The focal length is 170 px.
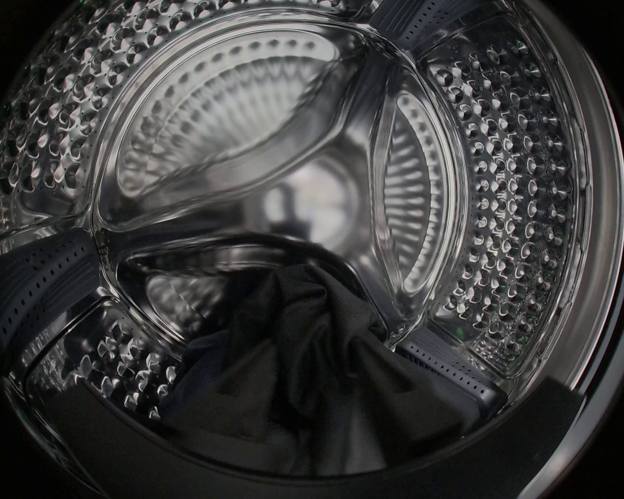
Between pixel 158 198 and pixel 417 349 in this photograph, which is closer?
pixel 158 198

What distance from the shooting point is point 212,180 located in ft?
0.39

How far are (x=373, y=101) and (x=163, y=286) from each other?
0.946ft

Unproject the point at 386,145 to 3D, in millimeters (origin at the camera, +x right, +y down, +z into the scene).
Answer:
(73, -101, 141)

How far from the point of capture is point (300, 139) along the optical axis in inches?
4.77

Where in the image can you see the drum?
[494, 162]

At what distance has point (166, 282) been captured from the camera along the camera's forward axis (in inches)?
5.67

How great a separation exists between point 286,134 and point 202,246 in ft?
0.39

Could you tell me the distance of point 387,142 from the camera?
14.1 cm

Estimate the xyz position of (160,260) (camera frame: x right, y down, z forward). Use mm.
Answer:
(-153, 12, 135)

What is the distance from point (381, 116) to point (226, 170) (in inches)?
6.00

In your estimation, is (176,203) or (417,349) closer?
(176,203)

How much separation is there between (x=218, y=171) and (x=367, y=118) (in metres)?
0.14

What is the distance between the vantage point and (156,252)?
132 mm

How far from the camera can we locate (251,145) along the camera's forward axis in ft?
0.39

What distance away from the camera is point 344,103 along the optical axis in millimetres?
118

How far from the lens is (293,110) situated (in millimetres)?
116
